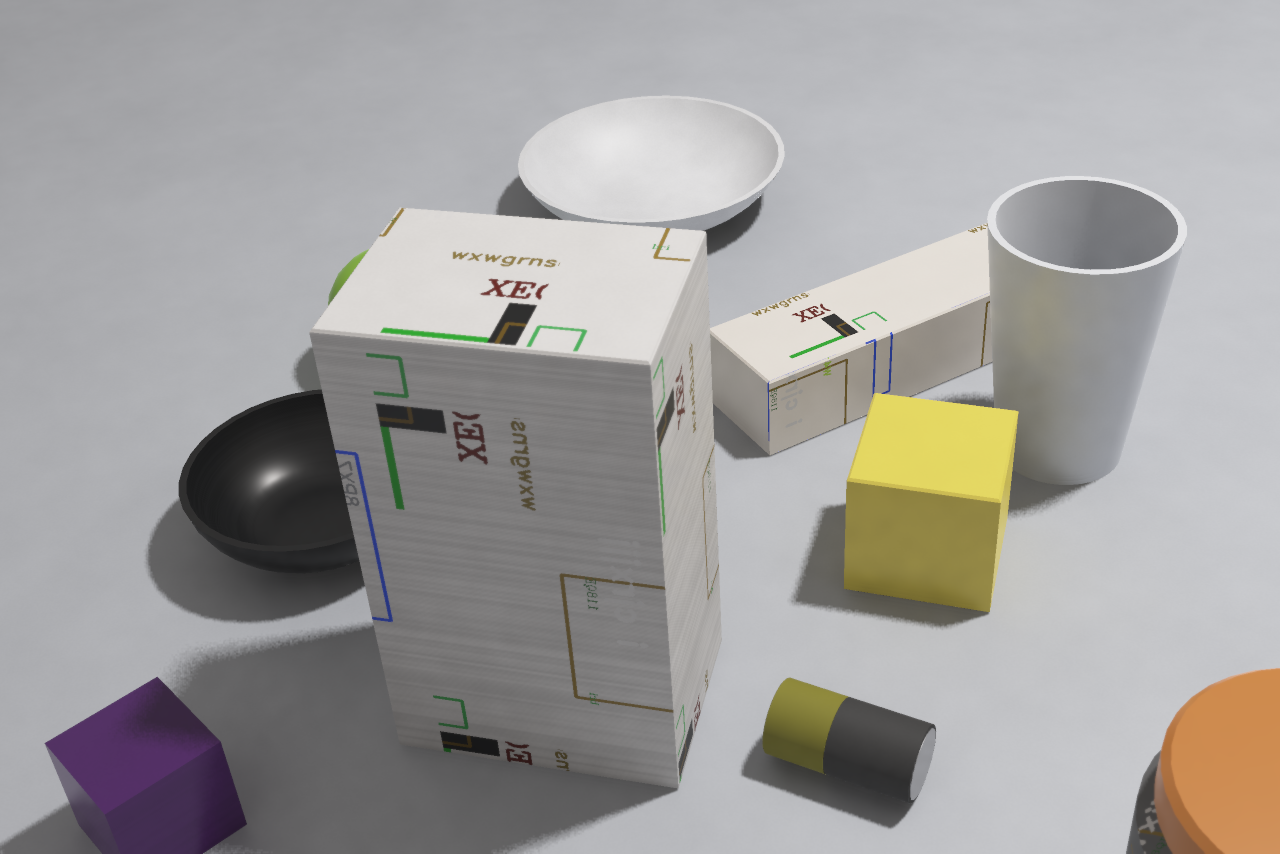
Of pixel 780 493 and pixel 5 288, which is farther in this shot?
pixel 5 288

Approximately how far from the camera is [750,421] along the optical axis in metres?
0.661

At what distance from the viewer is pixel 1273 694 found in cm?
37.9

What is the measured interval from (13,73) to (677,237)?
0.692 meters

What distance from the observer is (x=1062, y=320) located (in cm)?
57.8

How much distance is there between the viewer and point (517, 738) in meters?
0.526

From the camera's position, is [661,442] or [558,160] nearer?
[661,442]

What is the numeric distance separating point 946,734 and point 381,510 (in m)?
0.203

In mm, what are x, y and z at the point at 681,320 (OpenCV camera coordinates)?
(12, -30, 452)

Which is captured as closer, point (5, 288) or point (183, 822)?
point (183, 822)

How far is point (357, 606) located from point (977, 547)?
22.8 cm

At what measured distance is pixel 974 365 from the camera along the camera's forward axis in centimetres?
69.5

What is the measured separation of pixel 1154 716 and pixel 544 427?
23.9cm

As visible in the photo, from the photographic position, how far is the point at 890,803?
51.3 centimetres

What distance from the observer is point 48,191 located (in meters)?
0.878

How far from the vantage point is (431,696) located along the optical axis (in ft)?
1.720

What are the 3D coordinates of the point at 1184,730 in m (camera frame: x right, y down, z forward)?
(0.126, 0.070, 0.372)
